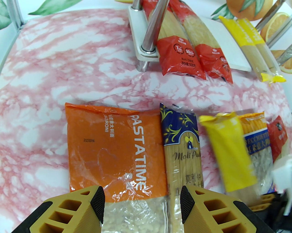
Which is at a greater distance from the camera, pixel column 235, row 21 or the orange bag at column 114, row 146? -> Pixel column 235, row 21
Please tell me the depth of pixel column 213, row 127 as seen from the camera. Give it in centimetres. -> About 27.5 centimetres
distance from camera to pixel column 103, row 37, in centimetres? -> About 34.3 centimetres
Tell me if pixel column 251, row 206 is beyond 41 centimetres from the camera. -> No
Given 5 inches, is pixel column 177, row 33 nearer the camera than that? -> No
